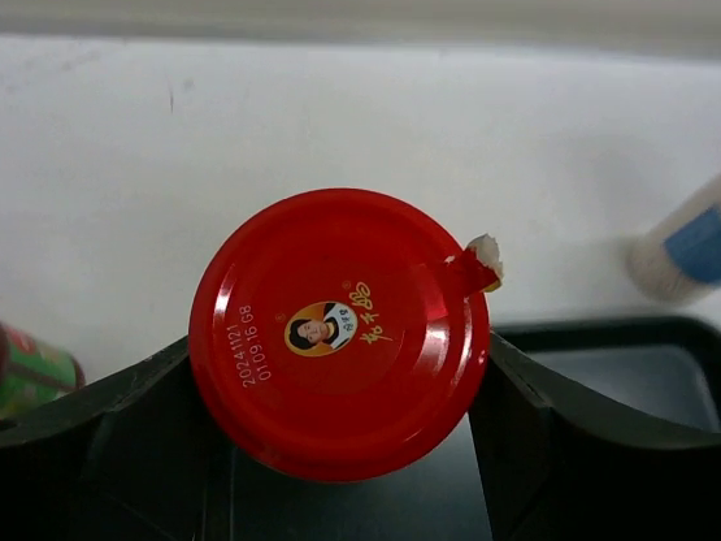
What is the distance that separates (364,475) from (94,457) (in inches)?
2.04

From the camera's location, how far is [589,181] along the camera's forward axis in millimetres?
395

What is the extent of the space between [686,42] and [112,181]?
0.518m

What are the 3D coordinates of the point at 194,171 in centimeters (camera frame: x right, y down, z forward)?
(-12.5, -7.5, 38.1)

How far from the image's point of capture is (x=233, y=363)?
0.350 ft

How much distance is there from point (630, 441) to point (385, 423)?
0.050 metres

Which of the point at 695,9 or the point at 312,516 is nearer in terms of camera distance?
the point at 312,516

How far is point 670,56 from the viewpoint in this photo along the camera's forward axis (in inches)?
17.97

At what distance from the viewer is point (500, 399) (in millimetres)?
106

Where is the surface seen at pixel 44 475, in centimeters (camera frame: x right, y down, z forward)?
(-4.0, 2.6, 6.3)

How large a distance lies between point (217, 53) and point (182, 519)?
0.404 m

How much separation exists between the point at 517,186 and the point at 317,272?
0.314 meters

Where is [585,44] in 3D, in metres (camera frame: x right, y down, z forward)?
(0.206, -0.207, 0.463)

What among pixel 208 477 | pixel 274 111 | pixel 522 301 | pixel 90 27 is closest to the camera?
pixel 208 477

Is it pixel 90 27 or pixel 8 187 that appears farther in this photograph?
pixel 90 27

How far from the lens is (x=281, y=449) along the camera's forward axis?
10.1cm

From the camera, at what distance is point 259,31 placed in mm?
442

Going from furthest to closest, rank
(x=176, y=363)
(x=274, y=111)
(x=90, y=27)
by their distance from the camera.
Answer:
1. (x=90, y=27)
2. (x=274, y=111)
3. (x=176, y=363)

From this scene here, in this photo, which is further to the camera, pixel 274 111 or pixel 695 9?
pixel 695 9

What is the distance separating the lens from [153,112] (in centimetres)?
40.0

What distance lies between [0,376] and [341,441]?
212mm

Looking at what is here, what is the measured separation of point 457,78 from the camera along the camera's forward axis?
430 mm

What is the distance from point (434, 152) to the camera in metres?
0.398
